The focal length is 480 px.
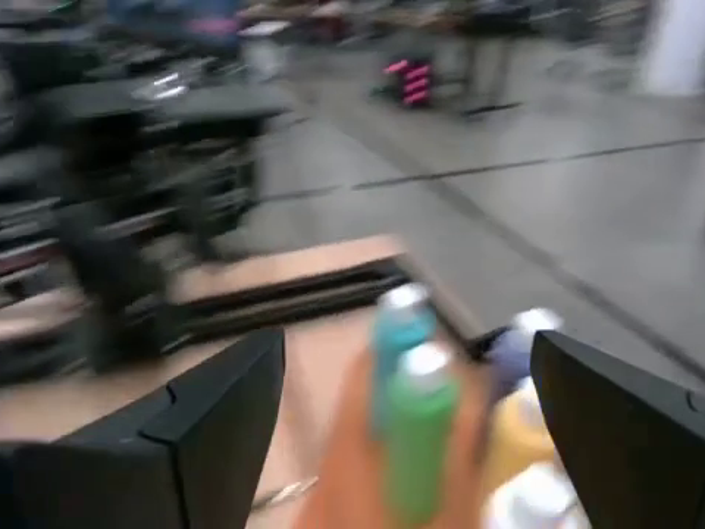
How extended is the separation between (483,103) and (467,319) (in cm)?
499.1

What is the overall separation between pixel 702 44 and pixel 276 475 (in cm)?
643.1

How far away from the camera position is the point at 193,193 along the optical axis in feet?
1.127

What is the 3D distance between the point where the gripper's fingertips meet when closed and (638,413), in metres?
0.049

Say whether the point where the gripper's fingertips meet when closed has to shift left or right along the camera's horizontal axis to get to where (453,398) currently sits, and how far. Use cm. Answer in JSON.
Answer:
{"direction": "right", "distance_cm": 5.7}

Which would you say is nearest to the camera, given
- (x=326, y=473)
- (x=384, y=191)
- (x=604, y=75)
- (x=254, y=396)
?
(x=254, y=396)

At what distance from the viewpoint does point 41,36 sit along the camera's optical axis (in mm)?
331

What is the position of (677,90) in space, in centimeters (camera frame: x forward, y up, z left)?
(523.3, 195.8, -366.0)

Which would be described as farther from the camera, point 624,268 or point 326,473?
point 624,268

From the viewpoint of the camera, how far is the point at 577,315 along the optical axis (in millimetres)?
2057

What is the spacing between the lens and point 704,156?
3.883 metres

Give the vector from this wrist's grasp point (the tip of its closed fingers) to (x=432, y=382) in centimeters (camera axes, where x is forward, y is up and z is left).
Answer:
(21.6, -6.2, -4.1)

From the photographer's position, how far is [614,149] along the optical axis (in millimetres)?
4013

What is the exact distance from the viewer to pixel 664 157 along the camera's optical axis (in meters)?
3.848

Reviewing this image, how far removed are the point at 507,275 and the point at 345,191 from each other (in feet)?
4.189

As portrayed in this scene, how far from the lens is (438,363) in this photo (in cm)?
32.6

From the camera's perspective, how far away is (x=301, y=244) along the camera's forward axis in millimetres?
2548

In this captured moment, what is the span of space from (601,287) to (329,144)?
8.227 feet

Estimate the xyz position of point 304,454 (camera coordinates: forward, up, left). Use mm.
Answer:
(455, -181, 45)

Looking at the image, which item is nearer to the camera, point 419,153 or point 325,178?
point 325,178

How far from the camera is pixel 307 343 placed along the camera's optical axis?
591 millimetres

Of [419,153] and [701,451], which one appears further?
[419,153]

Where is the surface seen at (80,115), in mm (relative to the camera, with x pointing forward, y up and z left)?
(306, 95, 173)

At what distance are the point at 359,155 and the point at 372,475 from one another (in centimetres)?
353.5

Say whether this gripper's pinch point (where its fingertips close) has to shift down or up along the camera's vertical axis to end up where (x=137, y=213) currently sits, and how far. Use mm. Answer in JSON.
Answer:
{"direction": "up", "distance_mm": 55}

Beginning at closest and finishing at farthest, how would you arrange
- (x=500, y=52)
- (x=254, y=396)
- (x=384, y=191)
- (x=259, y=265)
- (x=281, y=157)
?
(x=254, y=396), (x=259, y=265), (x=384, y=191), (x=281, y=157), (x=500, y=52)

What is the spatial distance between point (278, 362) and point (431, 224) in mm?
2736
